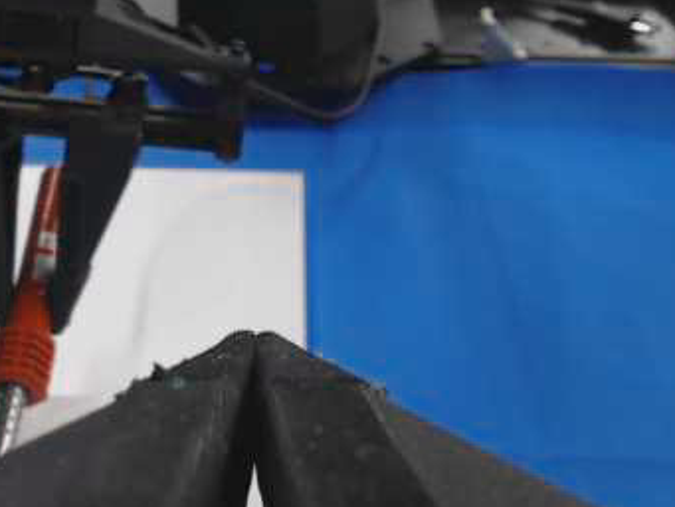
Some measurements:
Q: Of the two, pixel (34, 335) and pixel (272, 163), which is closest to the camera? Answer in a sentence.
A: The closer one is pixel (34, 335).
Q: What's the straight distance from pixel (381, 70) over to pixel (34, 335)? Tell me briefly.
A: Roughly 35.0 centimeters in a straight line.
Q: How far would I have to move to get from pixel (56, 448) to pixel (272, 163) in a straight line? Tell me briefly.
A: ~58.9 centimeters
Q: What's the distance from my viewpoint to pixel (56, 448)? Answer in a sentence.
A: It's about 7.8 centimeters away.
